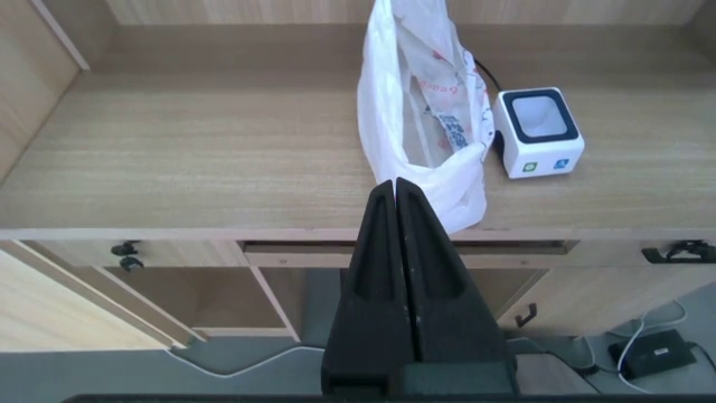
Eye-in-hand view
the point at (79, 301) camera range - 691 millimeters
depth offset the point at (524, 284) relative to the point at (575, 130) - 212 millimeters
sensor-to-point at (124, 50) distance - 670 millimeters
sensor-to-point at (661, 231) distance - 473 millimeters
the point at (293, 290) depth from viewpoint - 936 millimeters
